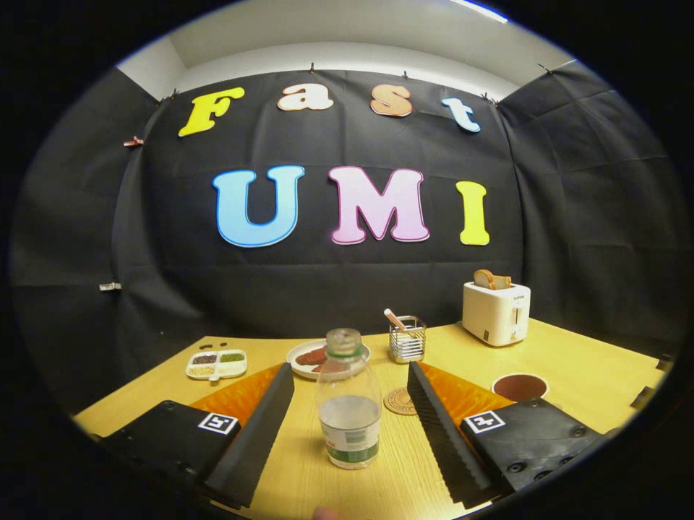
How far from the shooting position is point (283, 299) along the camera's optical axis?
2.310ft

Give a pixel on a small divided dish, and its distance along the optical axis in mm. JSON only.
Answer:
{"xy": [217, 364], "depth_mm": 441}

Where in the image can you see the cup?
(520, 387)

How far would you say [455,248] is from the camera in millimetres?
834

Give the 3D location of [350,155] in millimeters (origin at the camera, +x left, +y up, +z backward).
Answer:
(-11, 423, -761)

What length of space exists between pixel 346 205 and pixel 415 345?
1.692 ft

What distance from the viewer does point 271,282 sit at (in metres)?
0.698

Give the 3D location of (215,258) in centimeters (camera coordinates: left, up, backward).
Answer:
(42.0, 0.8, -67.6)

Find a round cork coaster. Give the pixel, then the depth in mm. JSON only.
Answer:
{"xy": [400, 401], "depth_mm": 330}

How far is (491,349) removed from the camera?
47.5 centimetres

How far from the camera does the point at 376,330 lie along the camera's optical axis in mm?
747

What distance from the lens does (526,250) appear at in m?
0.956

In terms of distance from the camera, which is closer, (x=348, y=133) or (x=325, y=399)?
(x=325, y=399)

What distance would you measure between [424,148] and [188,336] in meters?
1.226

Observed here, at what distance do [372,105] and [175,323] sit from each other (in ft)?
4.143

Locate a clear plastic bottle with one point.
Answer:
(348,401)

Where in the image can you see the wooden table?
(581, 368)

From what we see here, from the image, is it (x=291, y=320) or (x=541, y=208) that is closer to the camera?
(x=291, y=320)

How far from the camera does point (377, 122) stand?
0.797 meters

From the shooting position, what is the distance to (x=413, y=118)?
840mm

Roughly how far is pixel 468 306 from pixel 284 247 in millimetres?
596

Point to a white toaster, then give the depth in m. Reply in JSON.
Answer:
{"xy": [496, 312], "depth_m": 0.487}

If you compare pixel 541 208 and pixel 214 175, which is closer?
pixel 214 175
